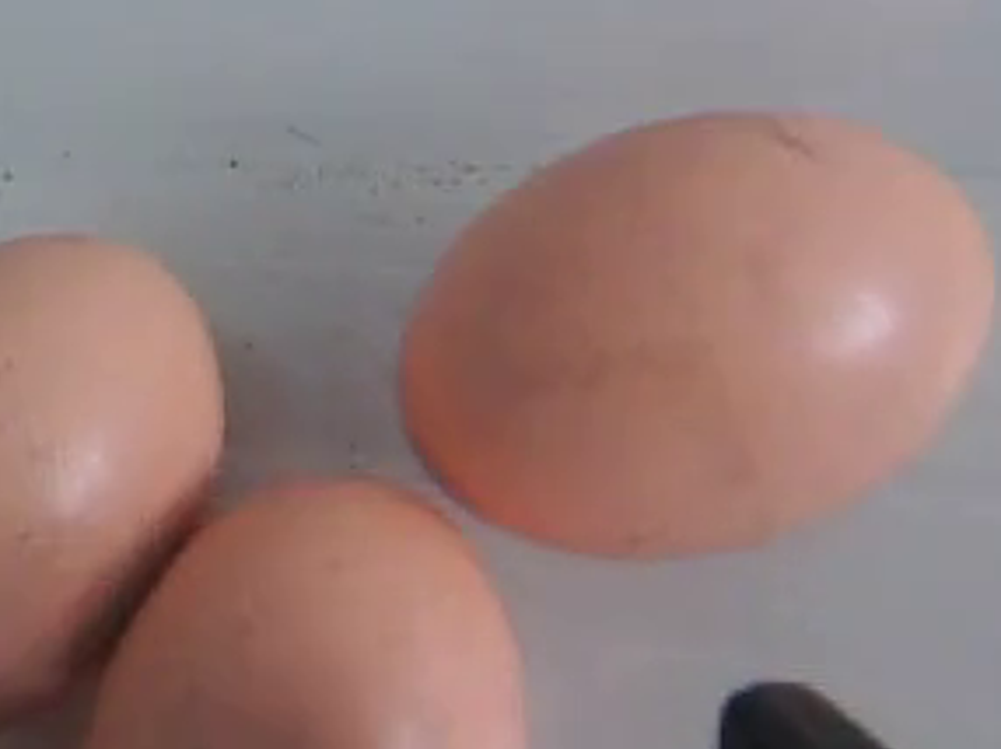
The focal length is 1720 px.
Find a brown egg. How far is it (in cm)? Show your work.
Pixel: (715, 323)
Edge pixels: (402, 376), (991, 292)
Apparent size = sqrt((991 - 402)^2 + (376 - 292)^2) = 595 px
Actual size: about 5.7 cm
Distance from the camera = focal length * actual size / apparent size = 1720 * 5.7 / 595 = 16.5 cm
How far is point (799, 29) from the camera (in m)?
0.169
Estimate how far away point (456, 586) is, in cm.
16.4
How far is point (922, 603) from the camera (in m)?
0.192
